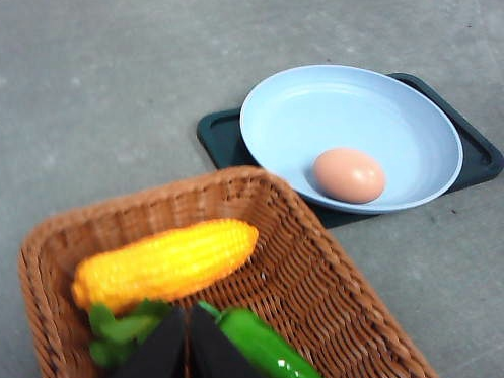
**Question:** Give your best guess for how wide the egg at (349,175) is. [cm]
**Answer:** ~6.2 centimetres

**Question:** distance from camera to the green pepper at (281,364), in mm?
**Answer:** ~277 millimetres

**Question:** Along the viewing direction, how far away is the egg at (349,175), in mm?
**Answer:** ~383 millimetres

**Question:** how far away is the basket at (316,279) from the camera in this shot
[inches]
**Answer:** ~12.4 inches

